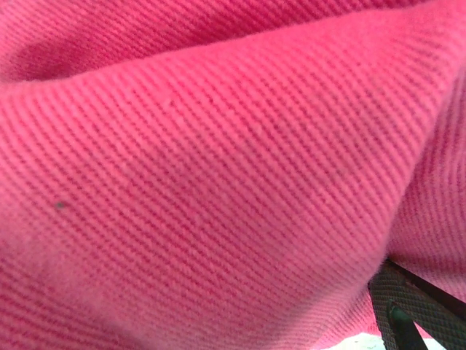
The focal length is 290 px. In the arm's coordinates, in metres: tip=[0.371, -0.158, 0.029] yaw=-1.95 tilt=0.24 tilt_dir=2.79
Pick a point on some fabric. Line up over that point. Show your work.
Fabric: at (217, 163)
Where the gripper would land: (236, 276)
Offset right in the image: about -0.004 m
Offset up in the image: about 0.050 m
Image right, in the arm's axes = (cos(yaw), sin(yaw)) = (cos(-1.95), sin(-1.95)) = (-0.370, -0.929)
Image up, in the arm's axes = (-sin(yaw), cos(yaw)) = (0.929, -0.370)
Move = offset right * image right + offset up * image up = -0.004 * (-0.370, -0.929) + 0.050 * (0.929, -0.370) = (0.048, -0.015) m
Target = tip + move = (0.371, -0.158) + (0.048, -0.015) = (0.419, -0.173) m
Length of the move = sqrt(0.048^2 + (-0.015)^2) = 0.050 m
Already lined up (within 0.02 m)? 0.050 >= 0.02, so no
